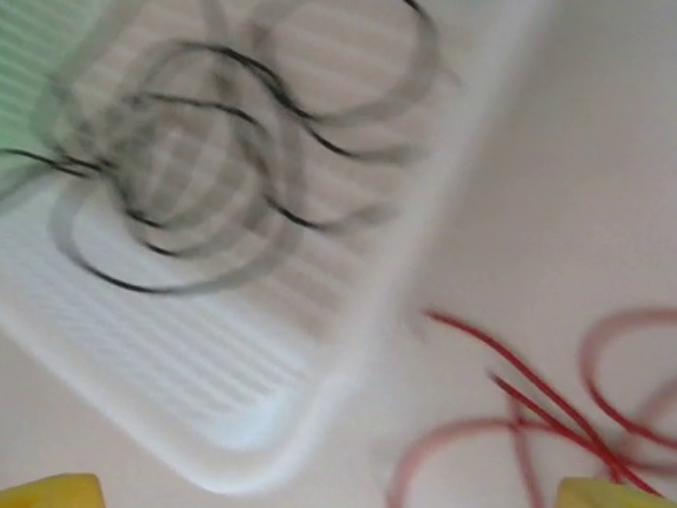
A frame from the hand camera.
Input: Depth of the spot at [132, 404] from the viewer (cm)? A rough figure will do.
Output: 24 centimeters
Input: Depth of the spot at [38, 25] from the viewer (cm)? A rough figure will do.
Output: 41 centimeters
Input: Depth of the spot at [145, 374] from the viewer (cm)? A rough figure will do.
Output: 26 centimeters
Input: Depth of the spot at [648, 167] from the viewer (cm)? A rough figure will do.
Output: 27 centimeters
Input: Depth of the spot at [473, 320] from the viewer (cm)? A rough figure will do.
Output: 30 centimeters
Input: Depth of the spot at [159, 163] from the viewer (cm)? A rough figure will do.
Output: 38 centimeters
